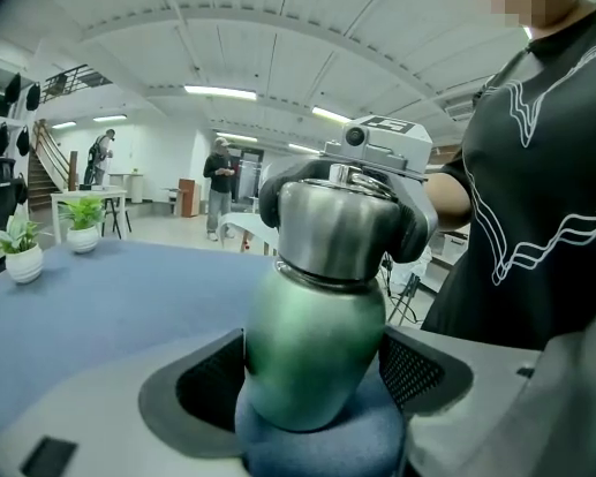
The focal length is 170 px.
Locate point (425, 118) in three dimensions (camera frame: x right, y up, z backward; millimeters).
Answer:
(2254, 2225, -2303)

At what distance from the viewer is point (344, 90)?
7.761ft

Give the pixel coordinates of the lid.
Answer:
[337,225]

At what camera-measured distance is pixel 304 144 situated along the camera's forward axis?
5.08 metres

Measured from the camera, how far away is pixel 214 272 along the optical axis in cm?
27.5

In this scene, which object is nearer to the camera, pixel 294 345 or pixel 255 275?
pixel 294 345

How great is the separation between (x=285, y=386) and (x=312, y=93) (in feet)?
12.39

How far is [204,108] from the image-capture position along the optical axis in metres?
3.58

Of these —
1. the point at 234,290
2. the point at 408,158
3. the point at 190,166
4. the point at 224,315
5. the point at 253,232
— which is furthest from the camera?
the point at 190,166

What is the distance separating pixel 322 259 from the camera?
7.2 centimetres

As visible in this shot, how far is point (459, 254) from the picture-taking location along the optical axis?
1572mm

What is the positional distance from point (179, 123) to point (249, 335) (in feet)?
18.66

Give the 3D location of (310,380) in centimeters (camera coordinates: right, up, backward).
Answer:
(0.5, -7.3, -7.3)

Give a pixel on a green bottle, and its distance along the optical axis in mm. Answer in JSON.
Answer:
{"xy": [312, 346], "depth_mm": 72}

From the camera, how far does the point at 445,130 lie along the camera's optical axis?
2.33 metres

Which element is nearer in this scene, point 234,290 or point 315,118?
point 234,290

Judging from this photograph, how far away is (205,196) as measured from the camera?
533.3cm

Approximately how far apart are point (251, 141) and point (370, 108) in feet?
11.50

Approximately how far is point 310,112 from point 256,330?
14.023ft
